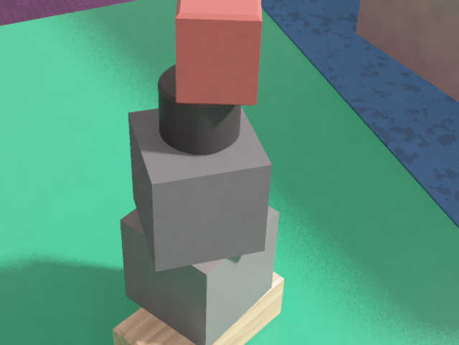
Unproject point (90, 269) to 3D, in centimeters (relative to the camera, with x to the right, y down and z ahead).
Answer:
(-7.0, 4.8, 39.8)

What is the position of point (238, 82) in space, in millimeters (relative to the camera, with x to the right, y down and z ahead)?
(3, -30, 263)

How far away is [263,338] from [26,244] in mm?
134

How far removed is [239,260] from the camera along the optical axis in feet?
1.040

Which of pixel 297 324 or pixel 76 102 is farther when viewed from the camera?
pixel 76 102

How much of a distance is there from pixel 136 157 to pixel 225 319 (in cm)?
8.1

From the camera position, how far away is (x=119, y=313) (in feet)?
1.235

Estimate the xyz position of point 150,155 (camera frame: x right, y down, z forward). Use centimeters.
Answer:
(-2.8, -0.6, 28.4)

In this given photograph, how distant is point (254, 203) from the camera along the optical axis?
0.292m

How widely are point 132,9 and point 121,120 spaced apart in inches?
5.60

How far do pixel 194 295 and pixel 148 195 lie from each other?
0.051 metres

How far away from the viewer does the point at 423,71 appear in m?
0.538

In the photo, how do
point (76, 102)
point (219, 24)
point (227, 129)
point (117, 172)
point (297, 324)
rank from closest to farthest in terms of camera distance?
point (219, 24) < point (227, 129) < point (297, 324) < point (117, 172) < point (76, 102)

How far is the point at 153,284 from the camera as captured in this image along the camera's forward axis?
1.081 ft

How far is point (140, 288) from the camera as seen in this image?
33.8 cm

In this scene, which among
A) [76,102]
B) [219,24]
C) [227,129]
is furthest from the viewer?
[76,102]

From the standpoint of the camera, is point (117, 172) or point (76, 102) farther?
point (76, 102)

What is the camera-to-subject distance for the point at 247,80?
0.262 metres

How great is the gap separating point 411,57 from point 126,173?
218 mm

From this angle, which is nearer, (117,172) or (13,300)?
(13,300)

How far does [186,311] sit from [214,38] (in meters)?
0.122

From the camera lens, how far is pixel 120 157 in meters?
0.467

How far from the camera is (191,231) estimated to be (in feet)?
0.956
